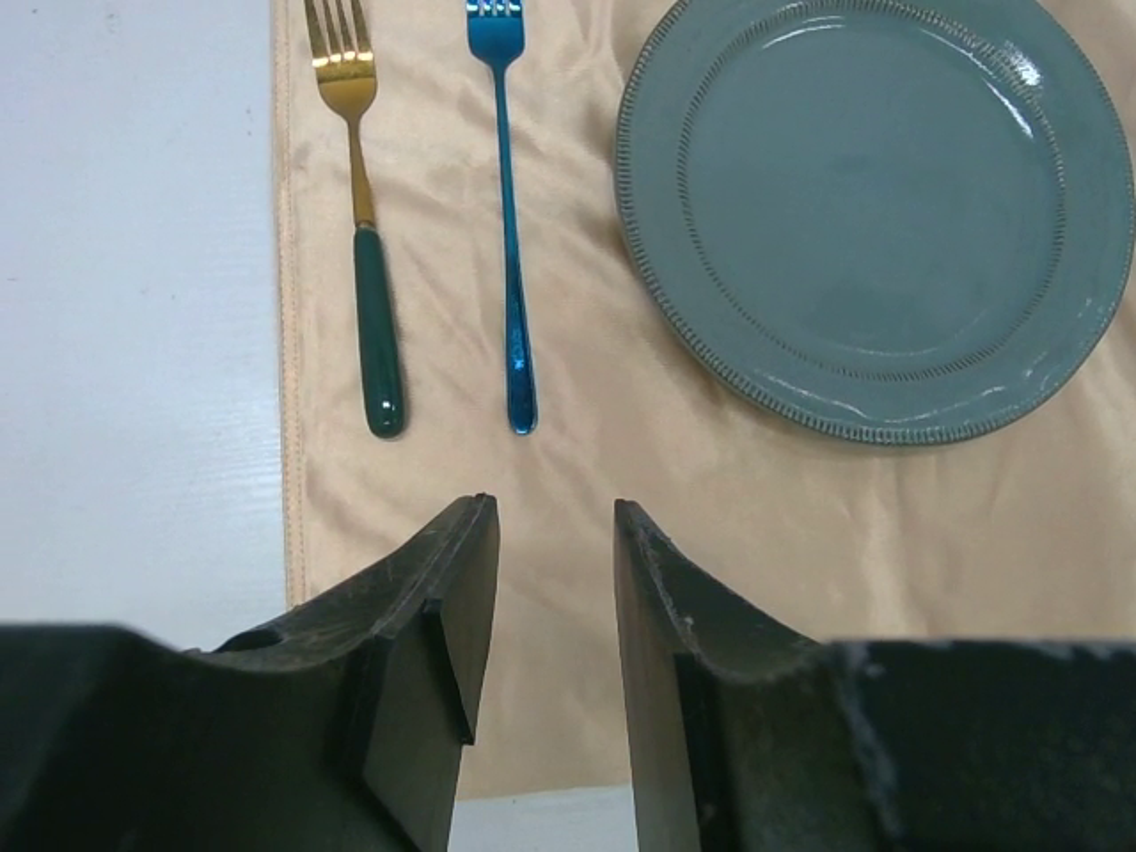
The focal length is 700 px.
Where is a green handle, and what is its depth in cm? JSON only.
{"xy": [384, 400], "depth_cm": 25.9}
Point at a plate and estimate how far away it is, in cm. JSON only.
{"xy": [874, 194], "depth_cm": 29.0}
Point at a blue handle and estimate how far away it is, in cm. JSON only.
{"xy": [519, 354], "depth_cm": 27.2}
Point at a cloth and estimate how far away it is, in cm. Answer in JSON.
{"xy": [1000, 533], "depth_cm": 28.3}
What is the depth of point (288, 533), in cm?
25.9
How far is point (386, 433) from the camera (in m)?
0.260
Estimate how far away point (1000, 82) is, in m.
0.299
